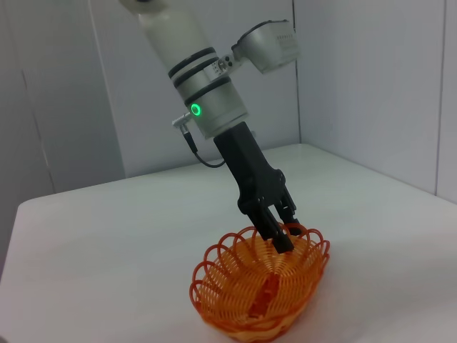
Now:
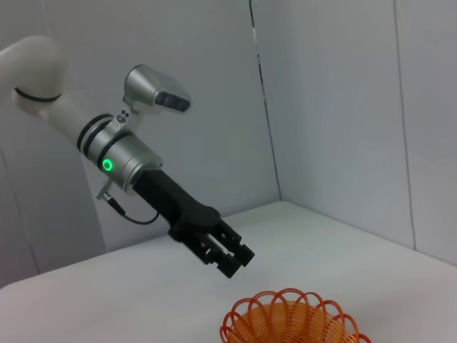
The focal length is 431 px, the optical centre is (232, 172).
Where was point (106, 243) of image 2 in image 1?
[125, 167]
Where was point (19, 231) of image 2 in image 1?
[39, 149]
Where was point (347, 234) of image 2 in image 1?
[367, 178]
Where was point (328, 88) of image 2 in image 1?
[367, 25]
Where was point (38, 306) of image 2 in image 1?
[60, 216]
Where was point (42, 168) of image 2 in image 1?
[64, 88]
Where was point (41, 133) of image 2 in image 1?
[65, 53]
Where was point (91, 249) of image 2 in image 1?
[108, 174]
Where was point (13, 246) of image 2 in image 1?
[32, 164]
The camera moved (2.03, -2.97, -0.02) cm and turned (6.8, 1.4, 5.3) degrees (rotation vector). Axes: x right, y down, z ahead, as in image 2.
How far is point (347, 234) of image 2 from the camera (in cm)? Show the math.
In image 1: (367, 178)
Lens distortion: small
Without the rotation = (367, 178) rotated by (-6.8, -1.4, -5.3) degrees = (359, 217)
Disparity in y = 217 − 234 = -17 px
Pixels from centre = 217 − 172 = 45 px
Depth = (focal length × move down − pixels from centre × move ahead) ÷ disparity = (431 × (-2.97) − 45 × (-0.02)) ÷ (-17) = (-1280.07 − (-0.9)) ÷ (-17) = -1279.17 ÷ (-17) = 75.2 cm
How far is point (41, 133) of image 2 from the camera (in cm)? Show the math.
In image 1: (65, 53)
Lens distortion: small
Without the rotation = (65, 53) rotated by (-6.8, -1.4, -5.3) degrees = (49, 122)
Disparity in y = 122 − 133 = -11 px
Pixels from centre = 122 − 172 = -50 px
Depth = (focal length × move down − pixels from centre × move ahead) ÷ disparity = (431 × (-2.97) − (-50) × (-0.02)) ÷ (-11) = (-1280.07 − 1) ÷ (-11) = -1281.07 ÷ (-11) = 116.5 cm
